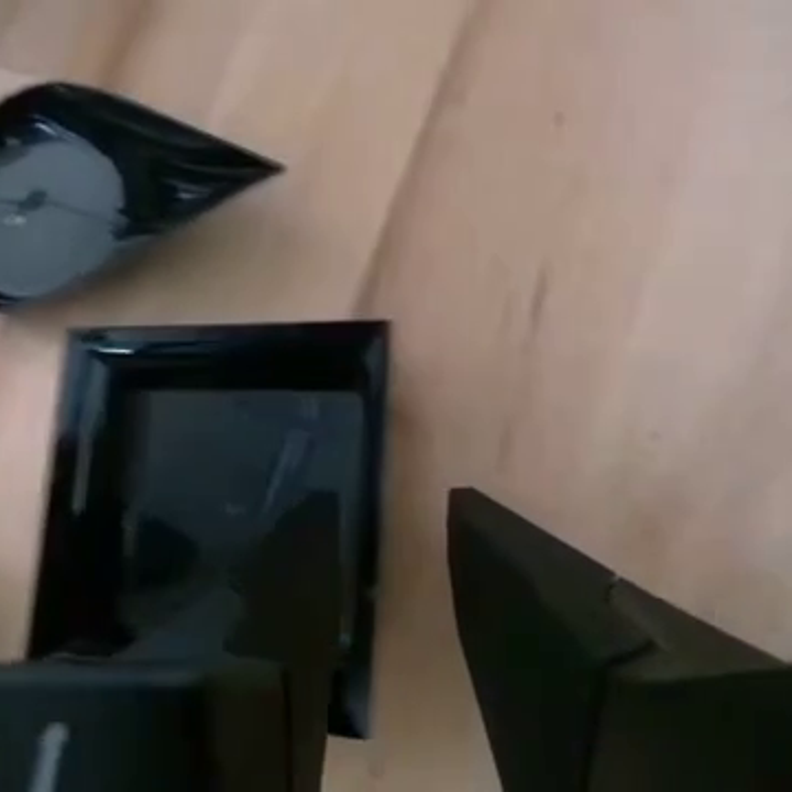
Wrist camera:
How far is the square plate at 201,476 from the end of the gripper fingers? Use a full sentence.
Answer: From the end effector fingertips to the square plate at 201,476 it is 4.2 centimetres.
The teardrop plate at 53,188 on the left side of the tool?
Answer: Yep
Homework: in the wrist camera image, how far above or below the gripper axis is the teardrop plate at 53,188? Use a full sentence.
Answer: In the end effector frame, the vertical misalignment between the approach axis and the teardrop plate at 53,188 is 4.7 centimetres up.
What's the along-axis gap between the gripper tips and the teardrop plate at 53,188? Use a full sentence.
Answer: Along the gripper's pointing direction, the teardrop plate at 53,188 lies ahead of the fingertips by 5.6 centimetres.
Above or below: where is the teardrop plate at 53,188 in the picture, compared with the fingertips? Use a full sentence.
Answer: In the picture, the teardrop plate at 53,188 is above the fingertips.
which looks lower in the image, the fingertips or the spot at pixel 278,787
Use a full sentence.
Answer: The spot at pixel 278,787 is lower in the image.
